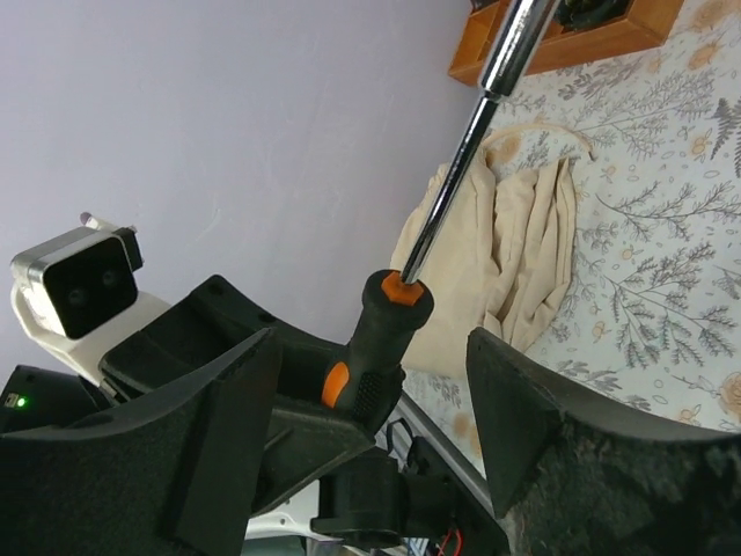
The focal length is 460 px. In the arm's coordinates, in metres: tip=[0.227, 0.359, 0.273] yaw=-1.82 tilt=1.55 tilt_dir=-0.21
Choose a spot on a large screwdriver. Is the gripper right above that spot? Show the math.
Large screwdriver: pixel (364, 379)
Where the gripper would land: (384, 342)
Error right in the image ≈ -0.022 m
Error up in the image ≈ -0.003 m
Image right, in the arm's axes = (cos(yaw), sin(yaw)) = (cos(-1.82), sin(-1.82)) = (-0.247, -0.969)
Image up, in the arm's axes = (-sin(yaw), cos(yaw)) = (0.969, -0.247)
Move = error right * image right + error up * image up = -0.022 * (-0.247, -0.969) + (-0.003) * (0.969, -0.247) = (0.003, 0.022) m
Goal = tip + move = (0.227, 0.359) + (0.003, 0.022) = (0.230, 0.381) m
Length of the move = sqrt(0.003^2 + 0.022^2) = 0.022 m
Lined up (within 0.02 m)? 0.022 >= 0.02, so no
